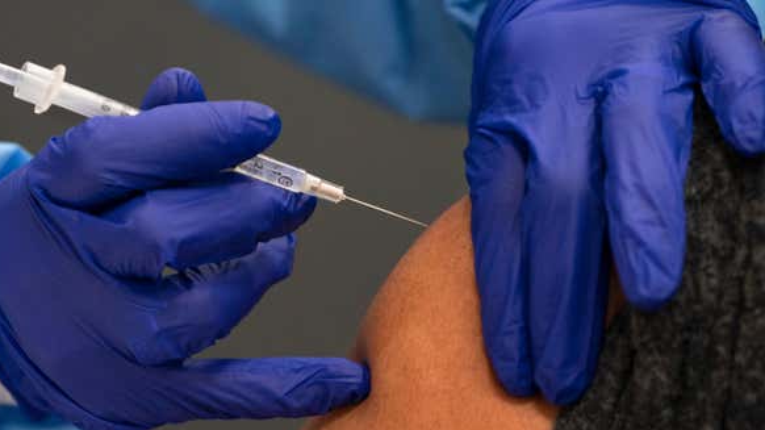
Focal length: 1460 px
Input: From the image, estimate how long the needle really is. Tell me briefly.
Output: I'd guess 0.027 m.
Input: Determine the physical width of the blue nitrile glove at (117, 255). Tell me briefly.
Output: Around 0.098 m, I'd say.
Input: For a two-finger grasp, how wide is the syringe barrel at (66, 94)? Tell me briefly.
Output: Around 0.007 m across.
